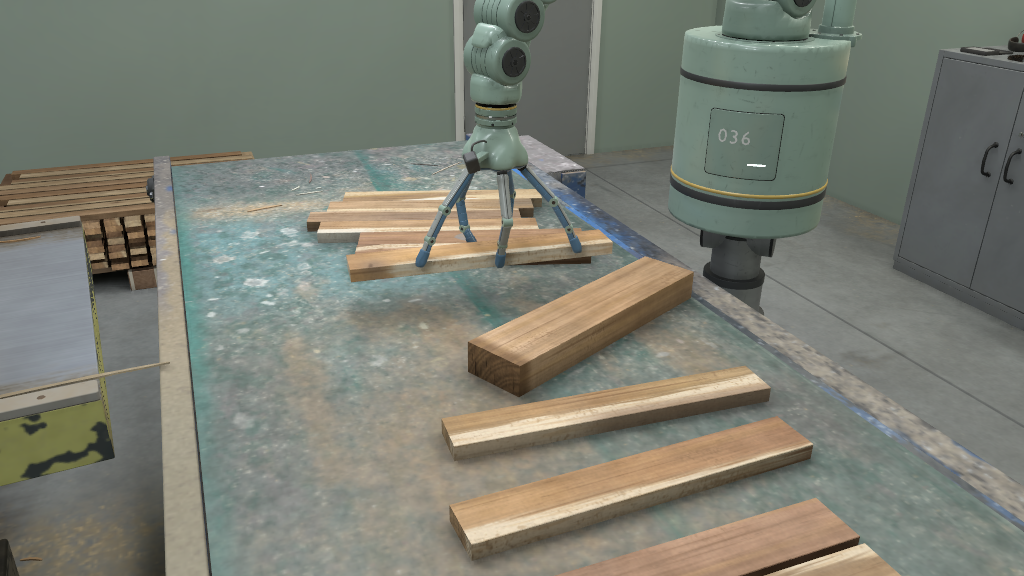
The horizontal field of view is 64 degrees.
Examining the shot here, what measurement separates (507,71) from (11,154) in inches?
144.09

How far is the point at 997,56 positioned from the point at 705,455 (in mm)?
2764

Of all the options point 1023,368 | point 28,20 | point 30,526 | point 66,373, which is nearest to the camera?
point 66,373

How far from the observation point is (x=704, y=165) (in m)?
1.471

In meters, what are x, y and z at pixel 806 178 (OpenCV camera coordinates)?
(0.524, -0.195, 1.447)

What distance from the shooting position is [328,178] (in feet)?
5.983

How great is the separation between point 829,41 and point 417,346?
88.7 centimetres

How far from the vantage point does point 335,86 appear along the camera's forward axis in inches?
169.62

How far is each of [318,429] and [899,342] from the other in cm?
247.4

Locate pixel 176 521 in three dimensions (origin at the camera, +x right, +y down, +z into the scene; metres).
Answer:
(-0.328, 0.228, 0.794)

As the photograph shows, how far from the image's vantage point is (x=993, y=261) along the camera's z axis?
117.92 inches

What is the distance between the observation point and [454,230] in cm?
147.7

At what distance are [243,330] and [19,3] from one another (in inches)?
132.21

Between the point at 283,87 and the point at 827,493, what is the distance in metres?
3.897

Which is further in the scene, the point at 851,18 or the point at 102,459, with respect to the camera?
the point at 851,18

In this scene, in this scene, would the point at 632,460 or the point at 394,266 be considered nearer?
the point at 632,460

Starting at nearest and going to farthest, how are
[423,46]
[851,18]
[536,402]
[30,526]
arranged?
[536,402], [851,18], [30,526], [423,46]

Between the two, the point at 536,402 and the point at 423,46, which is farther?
the point at 423,46

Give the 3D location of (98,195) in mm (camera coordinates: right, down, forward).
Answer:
(-1648, -369, 3242)

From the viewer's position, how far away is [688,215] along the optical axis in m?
1.531

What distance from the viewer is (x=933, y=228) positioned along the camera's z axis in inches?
126.68

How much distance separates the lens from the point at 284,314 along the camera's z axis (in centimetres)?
120.4

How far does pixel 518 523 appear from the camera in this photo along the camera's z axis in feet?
2.516
